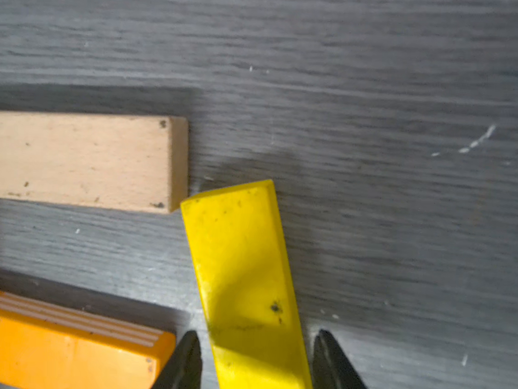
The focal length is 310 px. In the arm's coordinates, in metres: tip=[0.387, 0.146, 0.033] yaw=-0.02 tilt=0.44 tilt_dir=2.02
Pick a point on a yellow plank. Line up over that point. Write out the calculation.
Yellow plank: pixel (244, 262)
Spot straight below the gripper: (268, 342)
Offset right in the picture ≈ -0.007 m
Offset up in the picture ≈ 0.023 m
Picture right, in the arm's axes = (cos(yaw), sin(yaw)) = (cos(-0.02), sin(-0.02)) = (1.000, -0.020)
Picture up, in the arm's axes = (-sin(yaw), cos(yaw)) = (0.020, 1.000)
Move = offset right * picture right + offset up * picture up = -0.007 * (1.000, -0.020) + 0.023 * (0.020, 1.000) = (-0.007, 0.023) m
New position = tip + move = (0.387, 0.146) + (-0.007, 0.023) = (0.380, 0.169) m
Length of the move = sqrt((-0.007)^2 + 0.023^2) = 0.024 m
Lined up before moving (within 0.02 m)? 0.024 >= 0.02, so no
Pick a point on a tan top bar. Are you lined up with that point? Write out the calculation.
Tan top bar: pixel (67, 160)
Spot straight below the gripper: (268, 342)
Offset right in the picture ≈ -0.071 m
Offset up in the picture ≈ 0.052 m
Picture right, in the arm's axes = (cos(yaw), sin(yaw)) = (cos(-0.02), sin(-0.02)) = (1.000, -0.020)
Picture up, in the arm's axes = (-sin(yaw), cos(yaw)) = (0.020, 1.000)
Move = offset right * picture right + offset up * picture up = -0.071 * (1.000, -0.020) + 0.052 * (0.020, 1.000) = (-0.070, 0.053) m
New position = tip + move = (0.387, 0.146) + (-0.070, 0.053) = (0.317, 0.199) m
Length of the move = sqrt((-0.070)^2 + 0.053^2) = 0.088 m
Lined up (within 0.02 m)? 0.088 >= 0.02, so no
